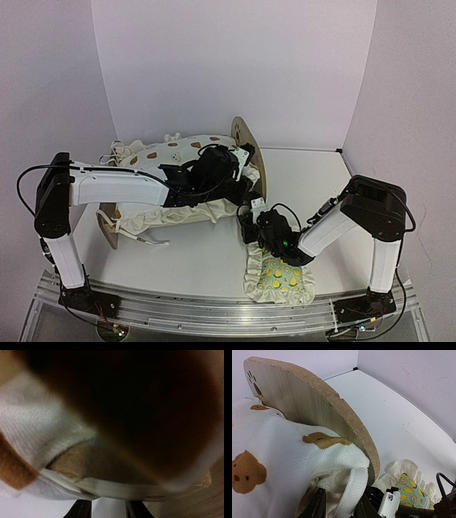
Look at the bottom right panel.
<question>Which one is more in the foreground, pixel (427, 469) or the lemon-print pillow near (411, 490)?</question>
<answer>the lemon-print pillow near (411, 490)</answer>
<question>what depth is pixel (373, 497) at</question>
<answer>10.6 cm</answer>
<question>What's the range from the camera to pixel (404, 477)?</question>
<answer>25.5 cm</answer>
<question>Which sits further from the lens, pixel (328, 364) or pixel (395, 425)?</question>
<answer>pixel (328, 364)</answer>
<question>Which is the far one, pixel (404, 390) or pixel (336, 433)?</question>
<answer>pixel (404, 390)</answer>
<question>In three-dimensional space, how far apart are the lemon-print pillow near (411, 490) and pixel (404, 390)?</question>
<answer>47.0 cm</answer>
